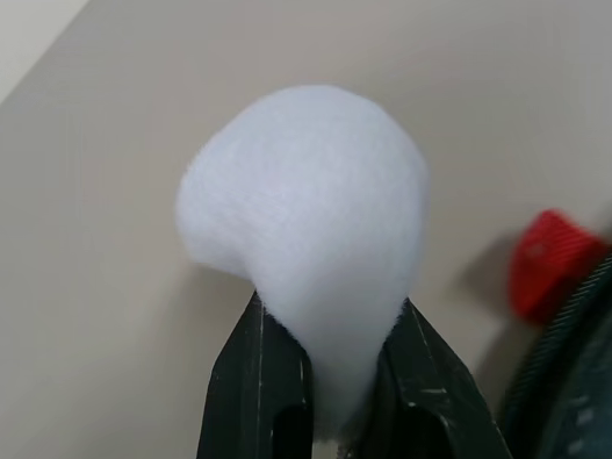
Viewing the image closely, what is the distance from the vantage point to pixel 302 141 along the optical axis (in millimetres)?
70

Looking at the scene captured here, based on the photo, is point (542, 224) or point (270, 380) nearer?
point (270, 380)

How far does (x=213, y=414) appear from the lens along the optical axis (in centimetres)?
5.9

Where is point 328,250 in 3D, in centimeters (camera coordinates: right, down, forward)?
(0.3, 0.3, 6.4)

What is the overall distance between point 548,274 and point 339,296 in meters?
0.07

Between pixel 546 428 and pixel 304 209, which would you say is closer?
pixel 304 209

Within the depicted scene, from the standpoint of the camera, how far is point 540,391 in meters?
0.10

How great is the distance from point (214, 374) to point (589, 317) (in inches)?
3.29

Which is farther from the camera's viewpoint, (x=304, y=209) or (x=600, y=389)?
(x=600, y=389)

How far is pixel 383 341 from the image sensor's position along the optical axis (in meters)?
0.07

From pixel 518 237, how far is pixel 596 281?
20 mm

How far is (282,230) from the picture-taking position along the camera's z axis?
0.216 feet

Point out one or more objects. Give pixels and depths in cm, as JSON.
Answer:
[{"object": "white fluffy wad", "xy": [307, 215], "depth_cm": 6.5}]

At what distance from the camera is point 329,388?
0.219 feet

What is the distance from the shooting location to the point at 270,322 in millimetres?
65

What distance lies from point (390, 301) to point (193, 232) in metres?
0.04

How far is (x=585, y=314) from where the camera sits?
3.99 inches

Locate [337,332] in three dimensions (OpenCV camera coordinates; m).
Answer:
(0.004, 0.015, 0.064)
